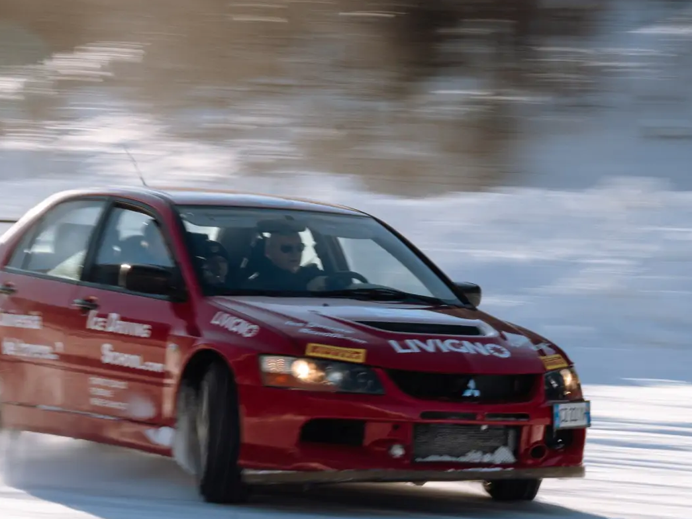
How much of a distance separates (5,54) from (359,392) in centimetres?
6287

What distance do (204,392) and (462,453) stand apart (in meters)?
1.05

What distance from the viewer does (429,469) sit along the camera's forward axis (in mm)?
14558

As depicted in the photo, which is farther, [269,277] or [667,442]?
[667,442]

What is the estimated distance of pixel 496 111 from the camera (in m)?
46.2

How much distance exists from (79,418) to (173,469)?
2.51 ft

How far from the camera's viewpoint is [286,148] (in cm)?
4827

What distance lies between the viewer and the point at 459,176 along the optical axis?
41.8 metres

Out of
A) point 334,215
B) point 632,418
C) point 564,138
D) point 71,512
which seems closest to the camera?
point 71,512

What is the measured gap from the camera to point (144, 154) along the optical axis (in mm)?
51617

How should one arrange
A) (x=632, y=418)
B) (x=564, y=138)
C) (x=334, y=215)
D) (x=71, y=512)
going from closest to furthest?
(x=71, y=512)
(x=334, y=215)
(x=632, y=418)
(x=564, y=138)

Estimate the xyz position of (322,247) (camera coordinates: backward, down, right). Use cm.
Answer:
(-1669, -5, -10)

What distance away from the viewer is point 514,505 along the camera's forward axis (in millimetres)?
15756

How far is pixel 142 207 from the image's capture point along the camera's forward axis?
16838 mm

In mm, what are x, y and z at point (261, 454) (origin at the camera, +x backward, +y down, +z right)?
(-14434, 749, -323)

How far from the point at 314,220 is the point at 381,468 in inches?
109

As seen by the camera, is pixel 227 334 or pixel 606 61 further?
pixel 606 61

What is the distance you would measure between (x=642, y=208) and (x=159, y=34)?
29.7 meters

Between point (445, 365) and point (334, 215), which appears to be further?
point (334, 215)

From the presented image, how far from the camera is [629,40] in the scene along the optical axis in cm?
4784

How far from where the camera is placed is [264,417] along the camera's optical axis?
14.4 m

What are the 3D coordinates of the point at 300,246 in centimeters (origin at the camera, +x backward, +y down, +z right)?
(-1642, -6, -20)

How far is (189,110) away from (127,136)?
1.34 metres
